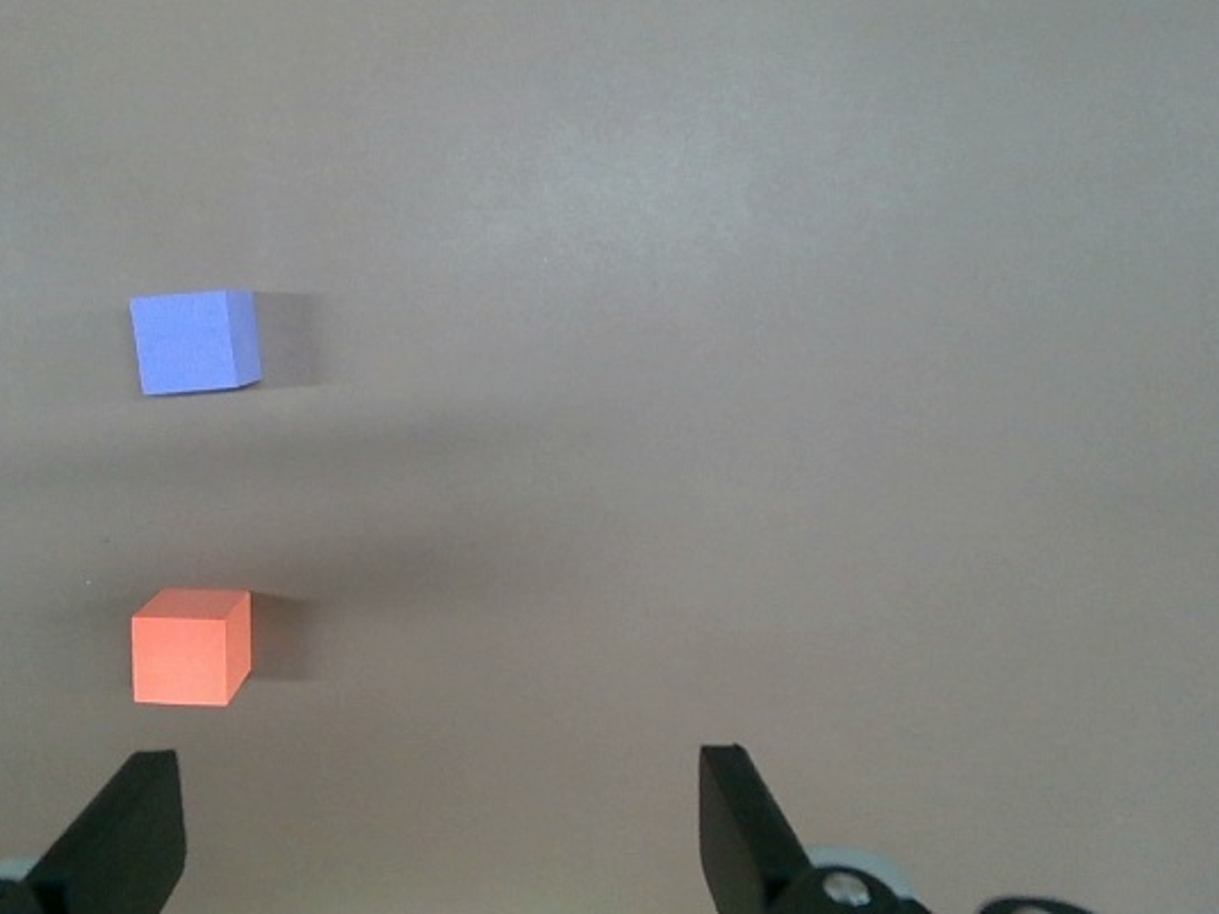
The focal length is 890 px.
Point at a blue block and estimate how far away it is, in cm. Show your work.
Pixel: (192, 336)
Opposite edges: (138, 347), (256, 337)
Span in pixels = √((256 - 138)² + (347 - 337)²) = 118 px
True span ≈ 7.3 cm
Depth = focal length · true span / span in pixels = 890 · 7.3 / 118 = 55.1 cm
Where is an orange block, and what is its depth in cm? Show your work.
Pixel: (192, 632)
Opposite edges: (133, 647), (251, 647)
Span in pixels = 251 - 133 = 118 px
True span ≈ 7.8 cm
Depth = focal length · true span / span in pixels = 890 · 7.8 / 118 = 58.8 cm
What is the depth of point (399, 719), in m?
0.641
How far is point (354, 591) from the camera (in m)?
0.625
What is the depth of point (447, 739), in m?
0.644
